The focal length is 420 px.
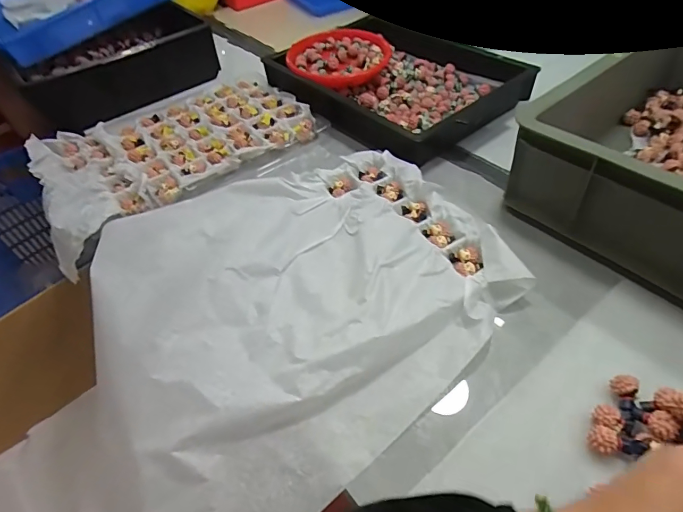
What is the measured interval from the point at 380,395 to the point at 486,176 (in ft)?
1.180

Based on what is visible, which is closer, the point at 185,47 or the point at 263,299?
the point at 263,299

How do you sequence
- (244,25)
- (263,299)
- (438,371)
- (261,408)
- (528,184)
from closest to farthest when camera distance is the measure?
(261,408) < (438,371) < (263,299) < (528,184) < (244,25)

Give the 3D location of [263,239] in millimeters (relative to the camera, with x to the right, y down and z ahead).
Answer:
(-90, -19, 482)

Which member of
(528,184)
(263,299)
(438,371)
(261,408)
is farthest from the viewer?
(528,184)

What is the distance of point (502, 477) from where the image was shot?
324mm

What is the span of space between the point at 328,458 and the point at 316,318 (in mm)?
123

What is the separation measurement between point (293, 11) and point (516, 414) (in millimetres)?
1211

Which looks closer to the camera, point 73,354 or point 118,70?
point 73,354

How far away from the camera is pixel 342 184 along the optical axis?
1.850ft

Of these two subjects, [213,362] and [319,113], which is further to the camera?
[319,113]

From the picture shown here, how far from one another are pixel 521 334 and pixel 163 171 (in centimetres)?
52.6

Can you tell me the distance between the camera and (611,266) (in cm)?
46.7

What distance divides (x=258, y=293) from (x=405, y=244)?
0.544 ft

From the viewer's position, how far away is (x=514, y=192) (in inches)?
20.35

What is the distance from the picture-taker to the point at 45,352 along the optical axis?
601 millimetres

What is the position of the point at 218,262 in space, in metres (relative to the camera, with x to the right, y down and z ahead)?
(-0.132, 0.007, 0.447)

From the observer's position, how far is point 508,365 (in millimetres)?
391

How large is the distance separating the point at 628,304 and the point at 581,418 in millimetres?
141

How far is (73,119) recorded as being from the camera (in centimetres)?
77.4

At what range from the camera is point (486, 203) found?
21.45 inches

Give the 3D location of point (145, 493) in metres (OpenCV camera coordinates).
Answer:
(-0.151, 0.183, 0.321)

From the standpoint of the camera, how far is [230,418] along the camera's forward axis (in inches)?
13.45
